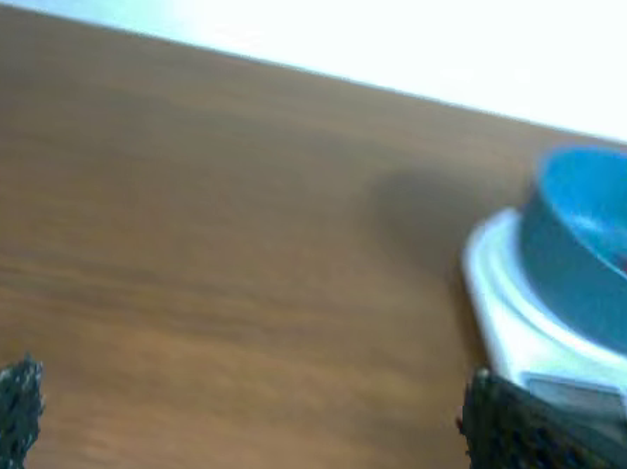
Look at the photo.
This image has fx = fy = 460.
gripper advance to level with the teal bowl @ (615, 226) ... 256 millimetres
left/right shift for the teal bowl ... 283 millimetres to the right
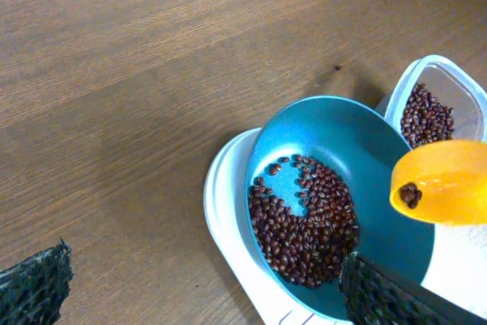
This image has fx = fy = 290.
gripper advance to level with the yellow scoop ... 71 millimetres
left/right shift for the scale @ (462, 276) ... 309 millimetres to the right
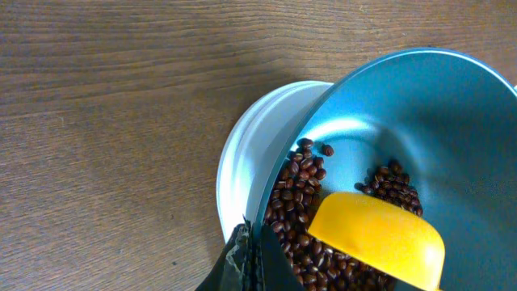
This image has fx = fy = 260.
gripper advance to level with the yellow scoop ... 21 millimetres
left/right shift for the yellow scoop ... 55 millimetres to the right
